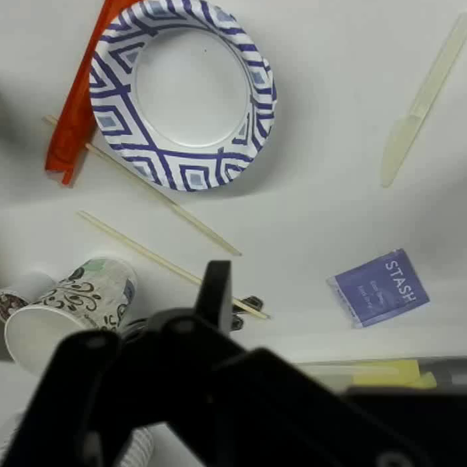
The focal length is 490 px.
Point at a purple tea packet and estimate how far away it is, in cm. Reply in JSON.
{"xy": [379, 291], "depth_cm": 47.2}
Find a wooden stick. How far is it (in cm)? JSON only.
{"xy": [83, 214], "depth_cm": 49.1}
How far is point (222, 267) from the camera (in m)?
0.15
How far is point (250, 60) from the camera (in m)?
0.36
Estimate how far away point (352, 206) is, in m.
0.44
